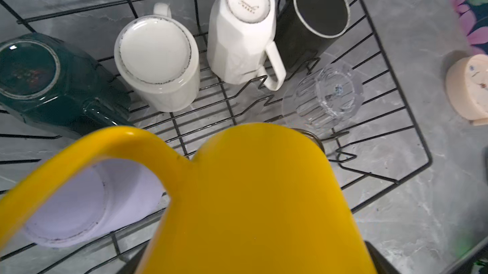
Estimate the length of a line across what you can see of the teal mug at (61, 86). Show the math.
Actual span: about 7.4 cm
Endpoints: (46, 129), (76, 47)
Apparent span = sqrt((76 - 46)^2 + (129 - 47)^2) = 87 px
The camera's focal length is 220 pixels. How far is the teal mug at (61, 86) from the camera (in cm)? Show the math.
Depth = focal length * actual span / apparent span = 220 * 7.4 / 87 = 18.7 cm
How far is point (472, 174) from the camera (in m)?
0.45
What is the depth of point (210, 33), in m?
0.26
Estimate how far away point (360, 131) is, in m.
0.41
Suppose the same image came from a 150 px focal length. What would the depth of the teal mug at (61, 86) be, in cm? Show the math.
Depth = focal length * actual span / apparent span = 150 * 7.4 / 87 = 12.8 cm
